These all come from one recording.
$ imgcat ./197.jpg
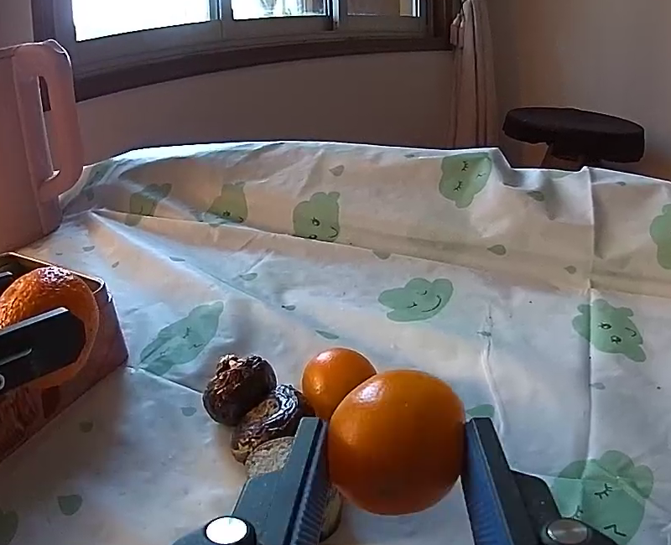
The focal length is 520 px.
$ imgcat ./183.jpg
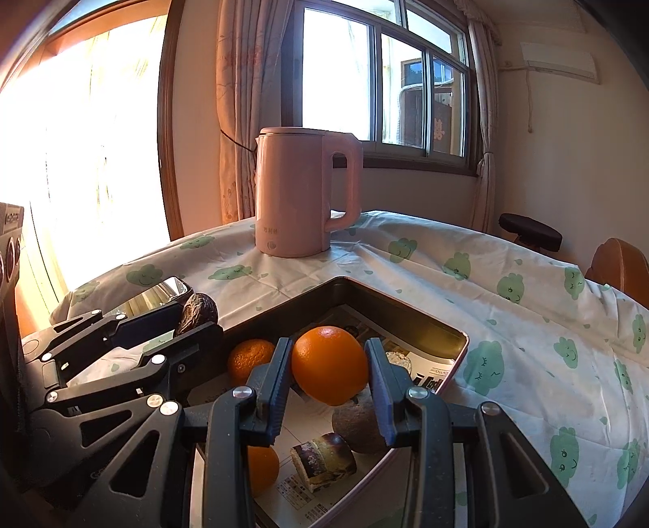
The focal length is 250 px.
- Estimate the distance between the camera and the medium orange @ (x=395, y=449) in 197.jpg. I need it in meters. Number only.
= 0.11
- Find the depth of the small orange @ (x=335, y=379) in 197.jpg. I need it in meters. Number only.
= 0.22
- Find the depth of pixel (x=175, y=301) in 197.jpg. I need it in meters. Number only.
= 0.34
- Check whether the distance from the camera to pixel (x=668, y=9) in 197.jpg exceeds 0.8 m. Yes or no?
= yes
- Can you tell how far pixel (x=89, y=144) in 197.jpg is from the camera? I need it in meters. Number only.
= 1.20
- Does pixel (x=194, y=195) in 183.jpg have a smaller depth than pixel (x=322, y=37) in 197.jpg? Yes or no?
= yes
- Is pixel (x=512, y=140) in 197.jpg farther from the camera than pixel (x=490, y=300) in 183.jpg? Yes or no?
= yes
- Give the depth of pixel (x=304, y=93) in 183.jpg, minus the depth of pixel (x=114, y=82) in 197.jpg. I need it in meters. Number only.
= -0.21
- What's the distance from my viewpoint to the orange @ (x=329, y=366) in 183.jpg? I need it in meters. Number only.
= 0.10
